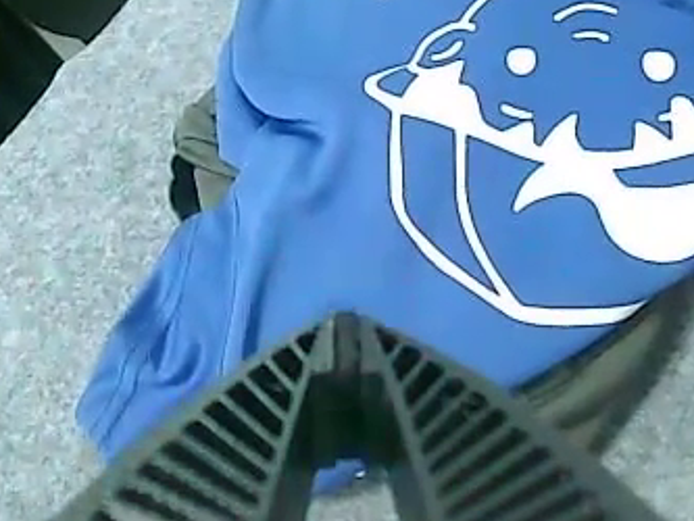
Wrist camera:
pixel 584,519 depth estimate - 9.0 cm.
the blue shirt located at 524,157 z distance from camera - 28.7 cm.
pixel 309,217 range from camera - 30.0 cm.
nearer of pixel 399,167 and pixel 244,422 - Pixel 244,422.
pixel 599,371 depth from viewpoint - 27.8 cm.
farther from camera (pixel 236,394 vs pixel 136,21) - Pixel 136,21.
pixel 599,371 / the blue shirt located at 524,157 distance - 6.8 cm.
